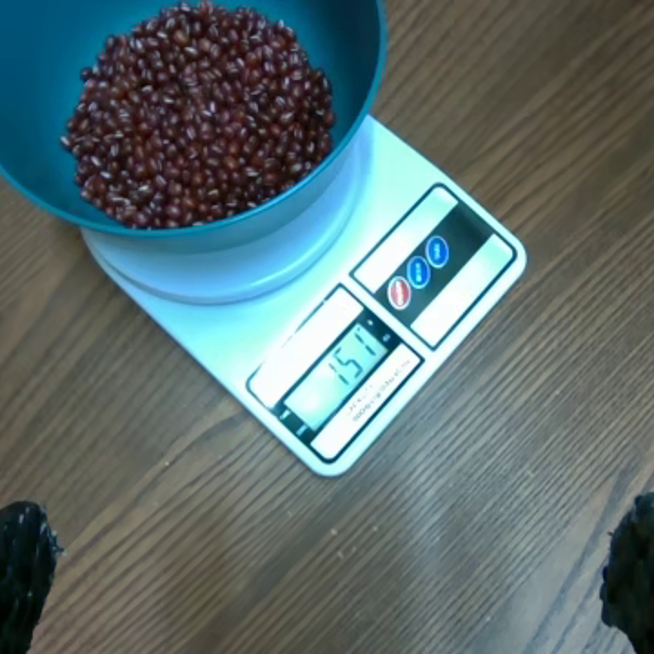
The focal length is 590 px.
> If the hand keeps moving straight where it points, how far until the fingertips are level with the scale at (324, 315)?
18.6 cm
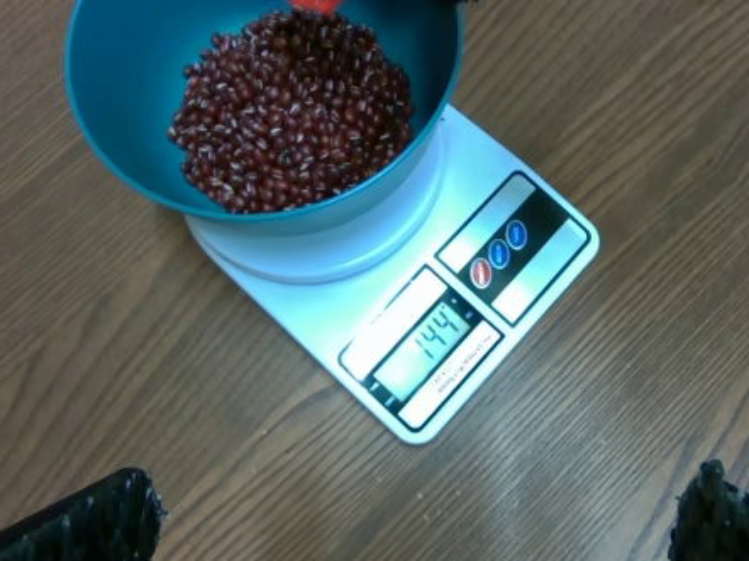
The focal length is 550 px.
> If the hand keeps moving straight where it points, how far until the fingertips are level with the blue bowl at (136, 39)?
21.6 cm
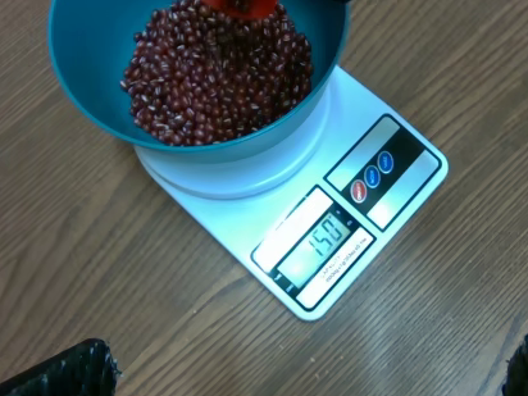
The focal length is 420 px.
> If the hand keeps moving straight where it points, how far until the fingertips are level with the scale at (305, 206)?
18.5 cm
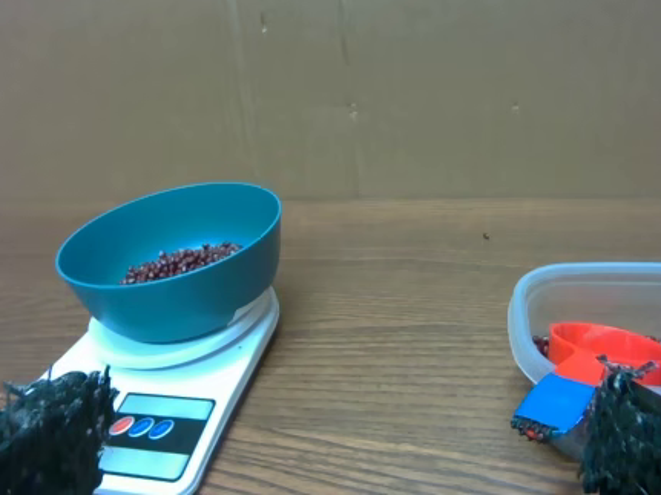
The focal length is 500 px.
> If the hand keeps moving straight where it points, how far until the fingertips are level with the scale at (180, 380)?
19.0 cm
